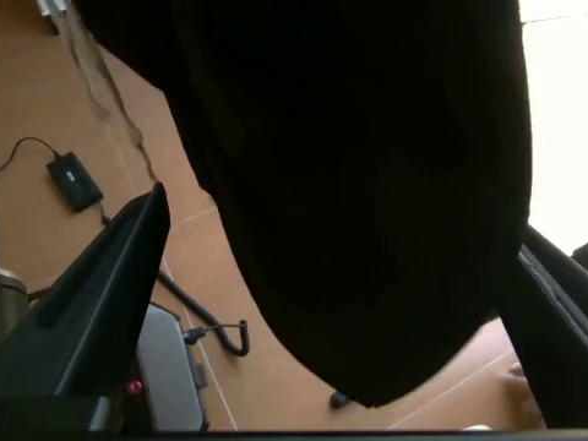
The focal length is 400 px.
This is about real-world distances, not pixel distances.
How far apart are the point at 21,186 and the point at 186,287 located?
2.274 ft

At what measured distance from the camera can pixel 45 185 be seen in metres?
1.330

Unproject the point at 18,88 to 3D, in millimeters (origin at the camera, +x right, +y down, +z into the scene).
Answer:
(-1084, -519, 1508)

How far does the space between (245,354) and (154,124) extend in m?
0.918

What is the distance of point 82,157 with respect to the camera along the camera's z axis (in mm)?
1392

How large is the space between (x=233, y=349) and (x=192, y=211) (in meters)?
0.481

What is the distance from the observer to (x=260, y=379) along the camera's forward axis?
107.5 cm

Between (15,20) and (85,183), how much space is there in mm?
973

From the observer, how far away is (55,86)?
1.530 meters

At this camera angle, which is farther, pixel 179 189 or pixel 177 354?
pixel 179 189

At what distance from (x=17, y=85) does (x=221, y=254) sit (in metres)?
1.103

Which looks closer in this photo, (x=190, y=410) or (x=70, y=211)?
(x=190, y=410)

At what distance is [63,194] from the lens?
1.319 metres

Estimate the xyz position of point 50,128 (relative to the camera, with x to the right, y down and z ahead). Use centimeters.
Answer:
(-90.9, -34.6, 143.8)

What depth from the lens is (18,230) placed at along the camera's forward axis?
1.248m

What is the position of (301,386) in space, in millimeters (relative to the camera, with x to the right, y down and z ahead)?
(21, 454, 1078)

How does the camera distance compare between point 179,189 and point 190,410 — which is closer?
point 190,410

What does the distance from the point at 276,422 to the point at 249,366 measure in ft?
0.520

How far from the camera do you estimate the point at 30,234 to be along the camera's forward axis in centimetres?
124.5

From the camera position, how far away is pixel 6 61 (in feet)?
5.133

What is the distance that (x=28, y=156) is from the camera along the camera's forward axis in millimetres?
1376
